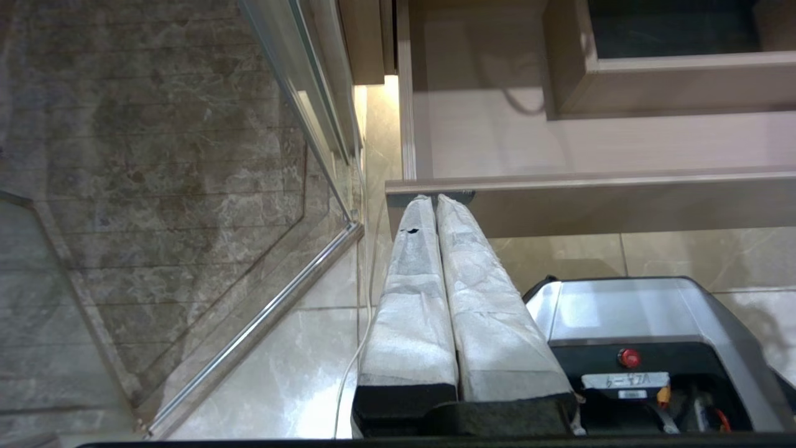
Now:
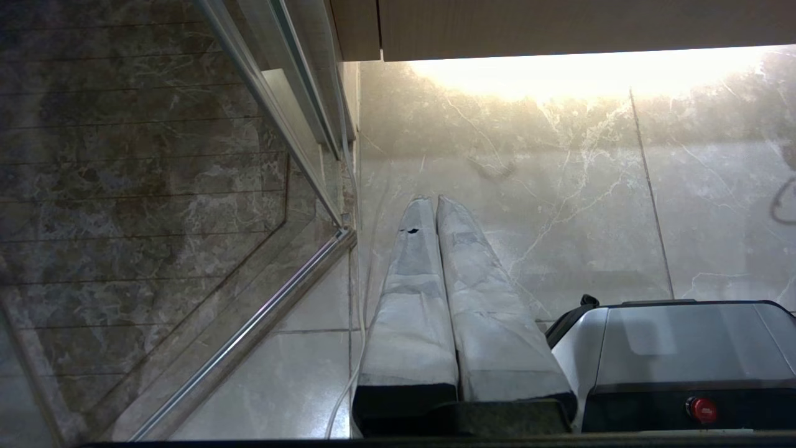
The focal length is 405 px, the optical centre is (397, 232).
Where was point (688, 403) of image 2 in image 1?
[620, 354]
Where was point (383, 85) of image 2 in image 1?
[386, 102]
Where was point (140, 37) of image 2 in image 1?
[176, 59]
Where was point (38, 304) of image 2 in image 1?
[98, 285]
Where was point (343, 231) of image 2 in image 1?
[352, 225]
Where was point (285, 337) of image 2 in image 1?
[304, 313]
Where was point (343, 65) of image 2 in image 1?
[355, 87]
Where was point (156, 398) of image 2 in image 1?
[198, 362]
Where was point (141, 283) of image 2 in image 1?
[183, 268]
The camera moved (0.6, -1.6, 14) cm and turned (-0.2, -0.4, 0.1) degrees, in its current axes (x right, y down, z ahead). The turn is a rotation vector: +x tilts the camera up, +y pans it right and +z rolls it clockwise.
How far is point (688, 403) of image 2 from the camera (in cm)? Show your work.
In image 1: (620, 354)
Lens distortion: small
With the camera's turn undone = (620, 354) rotated by (0.2, 0.4, -0.1) degrees = (624, 353)
Parallax in x = 624 - 688 = -64 px
Pixels from centre = 624 - 397 = 227 px
Depth = (focal length * move right - pixels from centre * move ahead) / parallax = (405 * 0.6 - 227 * 14) / (-64) = (243 - 3178) / (-64) = -2935 / (-64) = 45.9 cm
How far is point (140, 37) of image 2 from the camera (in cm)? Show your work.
In image 1: (176, 59)
Lens distortion: small
With the camera's turn undone = (176, 59) rotated by (0.2, 0.4, -0.1) degrees = (179, 58)
Parallax in x = 179 - 140 = 39 px
Pixels from centre = 179 - 397 = -218 px
Depth = (focal length * move right - pixels from centre * move ahead) / parallax = (405 * 0.6 - (-218) * 14) / 39 = (243 - (-3052)) / 39 = 3295 / 39 = 84.5 cm
